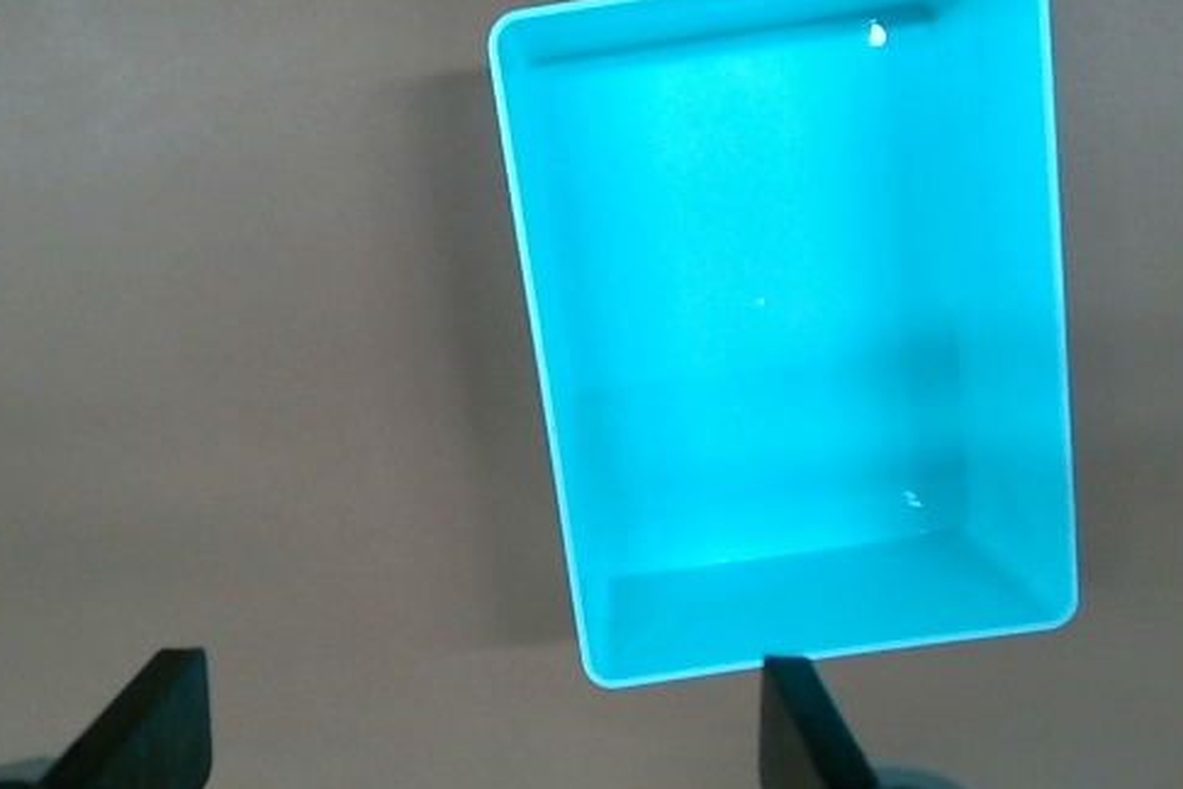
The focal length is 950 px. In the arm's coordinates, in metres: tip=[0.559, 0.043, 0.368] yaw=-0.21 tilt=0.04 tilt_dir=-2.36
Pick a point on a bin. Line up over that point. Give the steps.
Bin: at (794, 308)
Going straight down, the gripper lands at: (538, 380)
Gap right in the image ≈ 0.137 m
Gap up in the image ≈ 0.019 m
Image right, in the arm's axes = (cos(yaw), sin(yaw)) = (cos(-0.21), sin(-0.21)) = (0.978, -0.208)
Image up, in the arm's axes = (-sin(yaw), cos(yaw)) = (0.208, 0.978)
Move = gap right × image right + gap up × image up = 0.137 × (0.978, -0.208) + 0.019 × (0.208, 0.978) = (0.138, -0.010) m
New position = tip + move = (0.559, 0.043) + (0.138, -0.010) = (0.697, 0.033) m
Distance to move = √(0.138² + (-0.010)²) = 0.138 m
Already lined up (within 0.02 m)? 0.138 ≥ 0.02, so no
